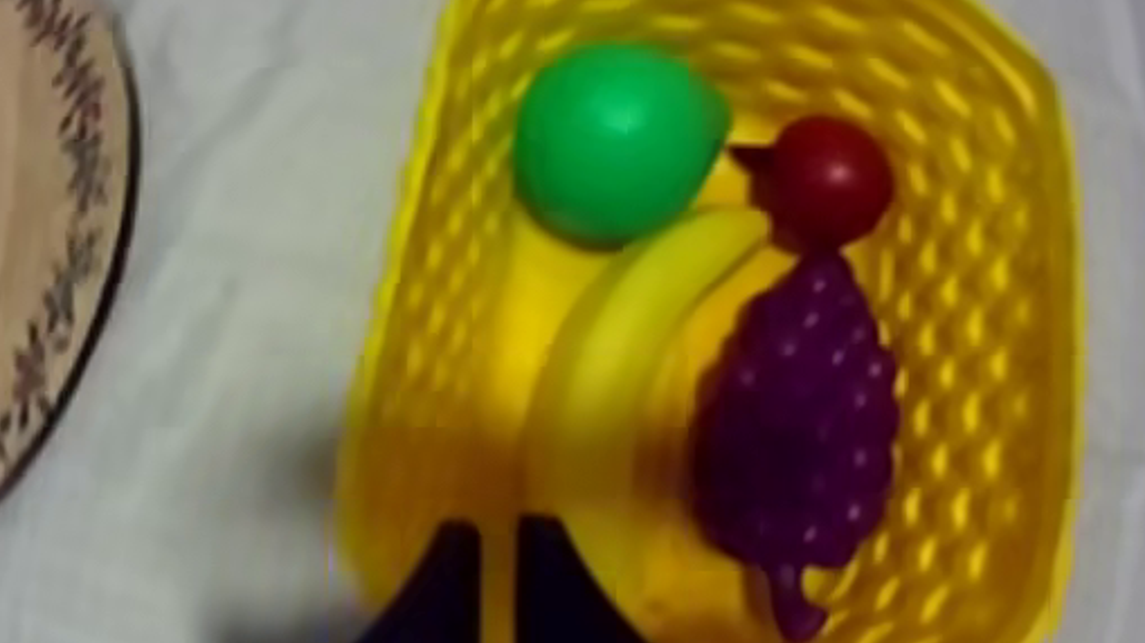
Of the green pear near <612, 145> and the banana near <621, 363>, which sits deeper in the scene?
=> It's the banana.
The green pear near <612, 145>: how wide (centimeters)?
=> Around 5.9cm across.
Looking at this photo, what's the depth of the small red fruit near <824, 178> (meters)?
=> Roughly 0.262m from the viewpoint.
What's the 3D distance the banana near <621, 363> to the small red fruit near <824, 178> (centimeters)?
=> Approximately 8.7cm.
